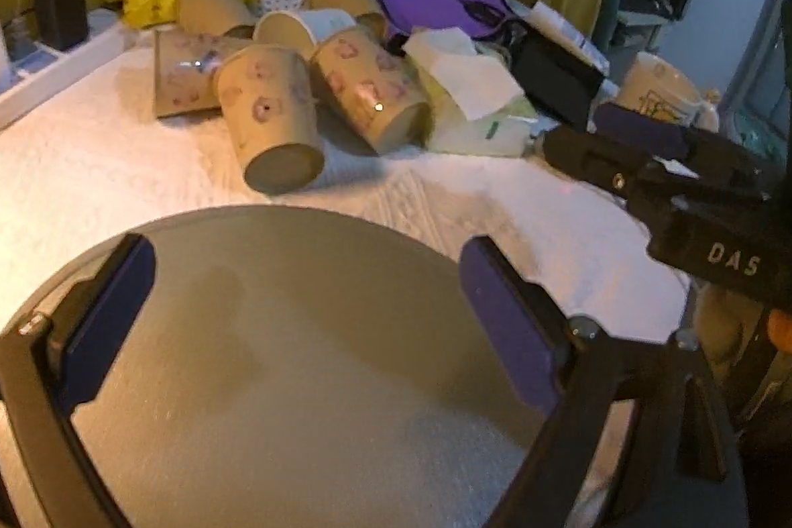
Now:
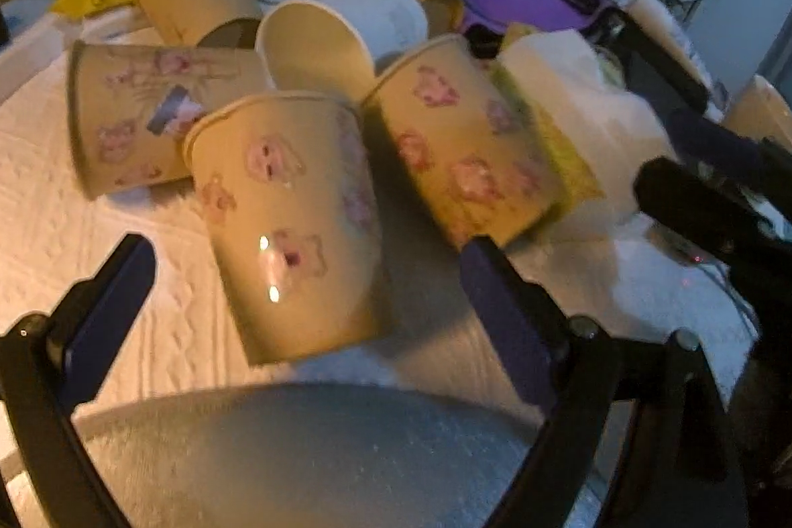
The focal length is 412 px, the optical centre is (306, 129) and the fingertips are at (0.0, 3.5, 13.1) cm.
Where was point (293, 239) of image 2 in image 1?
[267, 100]
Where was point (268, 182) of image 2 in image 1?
[257, 80]
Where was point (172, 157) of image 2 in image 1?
[206, 86]
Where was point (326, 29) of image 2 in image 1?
[292, 28]
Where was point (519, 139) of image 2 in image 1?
[396, 73]
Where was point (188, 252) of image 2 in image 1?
[209, 145]
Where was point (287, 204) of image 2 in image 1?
[265, 88]
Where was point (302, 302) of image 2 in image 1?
[270, 125]
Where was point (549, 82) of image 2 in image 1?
[428, 53]
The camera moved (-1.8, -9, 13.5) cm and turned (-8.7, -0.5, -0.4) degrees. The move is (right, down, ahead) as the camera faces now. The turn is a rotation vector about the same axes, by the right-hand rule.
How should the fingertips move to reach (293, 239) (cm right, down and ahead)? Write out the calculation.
In image 1: (267, 100)
Lens distortion: small
With the camera's turn undone = (267, 100) rotated by (8.7, 0.5, 0.4) degrees = (270, 36)
Disparity in y = 36 − 239 = -203 px
Pixels from centre = 36 − 129 = -93 px
Depth = (focal length × move down − pixels from centre × move ahead) / disparity = (412 × (-9) − (-93) × 13.5) / (-203) = (-3708 − (-1255.5)) / (-203) = -2452.5 / (-203) = 12.1 cm
Right of the camera = (x − centre x) × depth / focal length = (293 − 306) × 12.1 / 412 = -0.4 cm
Down from the camera = (y − centre y) × depth / focal length = (239 − 129) × 12.1 / 412 = 3.2 cm
From the fingertips = (right, down, depth) − fingertips = (-0.4, 3.2, 12.1) − (0.0, 3.5, 13.1) = (-0.4, -0.3, -1.0) cm
Would closing now pinch that exact spot? yes
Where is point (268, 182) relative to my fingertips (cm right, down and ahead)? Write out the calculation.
In image 1: (257, 80)
Lens distortion: small
With the camera's turn undone = (257, 80) rotated by (8.7, 0.5, 0.4) degrees = (260, 15)
Disparity in y = 15 − 182 = -167 px
Pixels from centre = 15 − 129 = -114 px
Depth = (focal length × move down − pixels from centre × move ahead) / disparity = (412 × (-9) − (-114) × 13.5) / (-167) = (-3708 − (-1539)) / (-167) = -2169 / (-167) = 13.0 cm
Right of the camera = (x − centre x) × depth / focal length = (268 − 306) × 13.0 / 412 = -1.2 cm
Down from the camera = (y − centre y) × depth / focal length = (182 − 129) × 13.0 / 412 = 1.7 cm
From the fingertips = (right, down, depth) − fingertips = (-1.2, 1.7, 13.0) − (0.0, 3.5, 13.1) = (-1.2, -1.8, -0.1) cm
Would closing now pinch that exact spot? maybe
